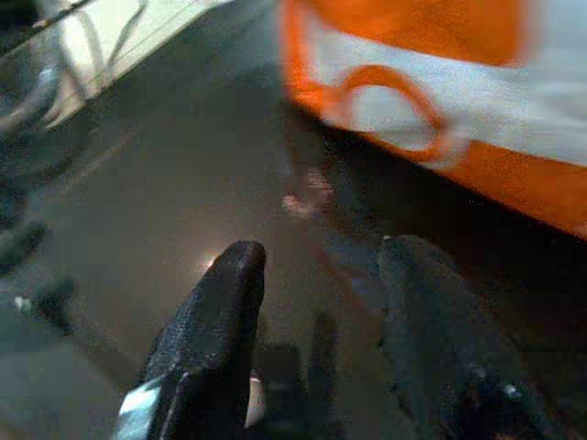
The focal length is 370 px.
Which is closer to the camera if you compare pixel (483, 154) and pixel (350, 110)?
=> Pixel (483, 154).
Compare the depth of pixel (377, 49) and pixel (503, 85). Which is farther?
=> Pixel (377, 49).
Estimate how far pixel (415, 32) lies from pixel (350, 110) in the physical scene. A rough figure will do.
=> 0.05m.
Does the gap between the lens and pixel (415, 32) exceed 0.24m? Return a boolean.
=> False
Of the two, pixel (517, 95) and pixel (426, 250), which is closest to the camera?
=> Pixel (426, 250).
